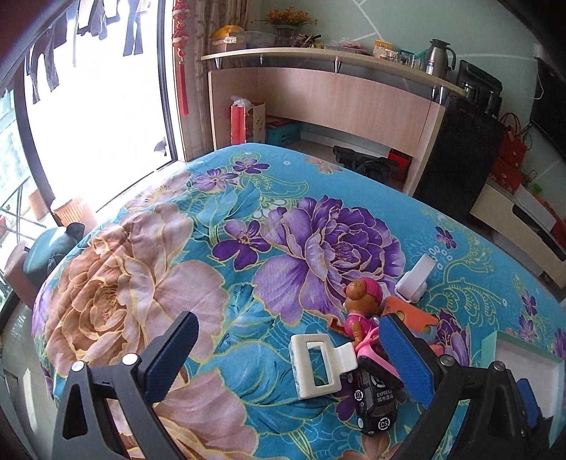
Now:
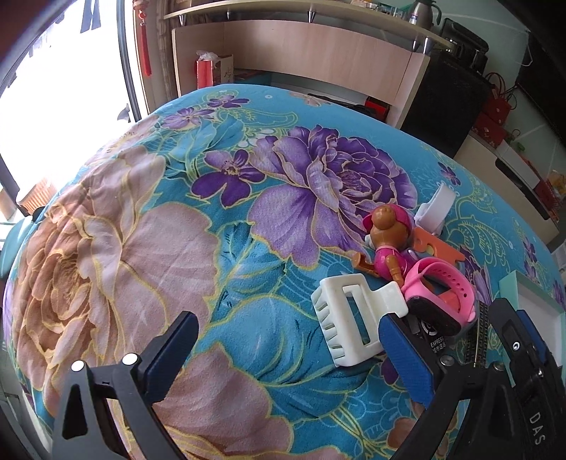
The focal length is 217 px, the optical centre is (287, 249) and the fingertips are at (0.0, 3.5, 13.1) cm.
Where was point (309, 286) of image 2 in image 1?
[289, 338]
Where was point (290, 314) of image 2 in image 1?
[271, 356]
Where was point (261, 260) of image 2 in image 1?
[257, 315]
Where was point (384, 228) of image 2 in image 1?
[355, 298]
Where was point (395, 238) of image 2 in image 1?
[364, 307]
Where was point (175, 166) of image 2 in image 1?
[200, 229]
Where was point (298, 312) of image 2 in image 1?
[278, 356]
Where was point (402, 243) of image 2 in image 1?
[372, 310]
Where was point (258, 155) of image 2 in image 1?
[268, 227]
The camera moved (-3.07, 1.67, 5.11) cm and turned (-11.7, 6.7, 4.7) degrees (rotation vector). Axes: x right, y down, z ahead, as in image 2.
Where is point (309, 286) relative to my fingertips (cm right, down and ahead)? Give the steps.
Match in image 1: (289, 338)
Lens distortion: small
With the camera's turn undone = (289, 338) rotated by (11.7, -6.7, -4.7) degrees = (269, 290)
Disparity in x = 269 - 309 = -40 px
Pixels from centre = 269 - 287 = -18 px
Depth = (focal length × move right - pixels from centre × move ahead) / disparity = (217 × (-3.07) - (-18) × 5.11) / (-40) = (-666.19 - (-91.98)) / (-40) = -574.21 / (-40) = 14.4 cm
Right of the camera = (x - centre x) × depth / focal length = (309 - 287) × 14.4 / 217 = 1.5 cm
Down from the camera = (y - centre y) × depth / focal length = (286 - 249) × 14.4 / 217 = 2.5 cm
Offset = (right, down, depth) - fingertips = (1.5, 2.5, 14.4) - (0.0, 3.5, 13.1) = (1.5, -1.0, 1.3) cm
Would closing now pinch that exact spot? maybe
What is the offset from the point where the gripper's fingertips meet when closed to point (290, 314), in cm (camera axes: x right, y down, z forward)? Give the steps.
Match in image 1: (271, 356)
Lens distortion: small
With the camera's turn undone = (271, 356) rotated by (11.7, -6.7, -4.7) degrees = (254, 308)
Disparity in x = 254 - 290 = -36 px
Pixels from centre = 254 - 287 = -33 px
Depth = (focal length × move right - pixels from centre × move ahead) / disparity = (217 × (-3.07) - (-33) × 5.11) / (-36) = (-666.19 - (-168.63)) / (-36) = -497.56 / (-36) = 13.8 cm
Right of the camera ≈ 0.2 cm
Down from the camera ≈ 4.3 cm
Offset = (right, down, depth) - fingertips = (0.2, 4.3, 13.8) - (0.0, 3.5, 13.1) = (0.2, 0.8, 0.7) cm
Would closing now pinch that exact spot? maybe
